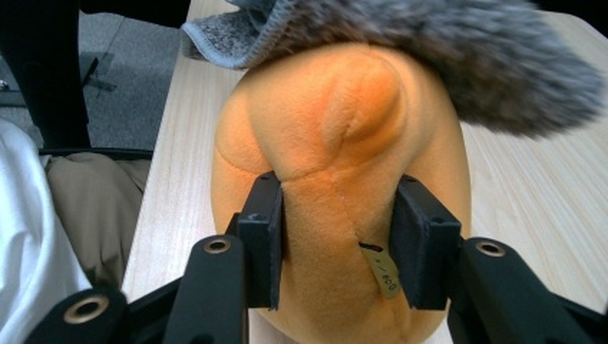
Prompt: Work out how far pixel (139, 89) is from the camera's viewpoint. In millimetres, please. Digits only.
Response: 1192

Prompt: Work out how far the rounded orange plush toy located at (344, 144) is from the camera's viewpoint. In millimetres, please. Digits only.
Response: 80

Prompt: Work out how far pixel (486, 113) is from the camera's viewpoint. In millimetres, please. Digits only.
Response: 108

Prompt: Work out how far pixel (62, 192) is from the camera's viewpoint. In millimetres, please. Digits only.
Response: 262

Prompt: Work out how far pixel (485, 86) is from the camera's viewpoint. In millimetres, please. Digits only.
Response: 112

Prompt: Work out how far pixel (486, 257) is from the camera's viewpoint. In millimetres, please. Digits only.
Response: 64

